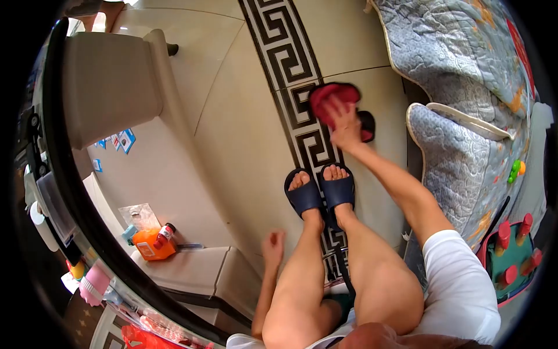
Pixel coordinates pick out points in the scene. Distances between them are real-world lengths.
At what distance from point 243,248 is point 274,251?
0.497 ft

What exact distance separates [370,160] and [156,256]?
0.753 metres

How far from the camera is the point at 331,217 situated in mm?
604

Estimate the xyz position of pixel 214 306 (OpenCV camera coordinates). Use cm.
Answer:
(-19.4, 37.1, 34.8)

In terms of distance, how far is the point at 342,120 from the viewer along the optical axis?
0.439m

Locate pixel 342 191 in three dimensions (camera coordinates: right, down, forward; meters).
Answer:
(0.175, 0.069, 0.531)

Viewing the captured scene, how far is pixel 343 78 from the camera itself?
1.589 ft

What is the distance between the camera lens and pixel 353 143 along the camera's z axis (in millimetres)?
431

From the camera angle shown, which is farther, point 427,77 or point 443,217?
point 427,77

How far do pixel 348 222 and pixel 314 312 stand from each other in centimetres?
29.1

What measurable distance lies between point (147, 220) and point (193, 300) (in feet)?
1.211

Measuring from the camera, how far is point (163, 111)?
35.6 cm

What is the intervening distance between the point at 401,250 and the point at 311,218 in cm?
48.8

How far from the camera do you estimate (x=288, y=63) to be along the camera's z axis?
0.436m

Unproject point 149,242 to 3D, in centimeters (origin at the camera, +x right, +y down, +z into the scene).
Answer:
(-48.1, 25.9, 45.1)

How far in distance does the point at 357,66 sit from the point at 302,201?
1.694 feet

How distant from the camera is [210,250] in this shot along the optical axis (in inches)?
19.98

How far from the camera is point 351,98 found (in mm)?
436

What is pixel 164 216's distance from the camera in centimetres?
54.0
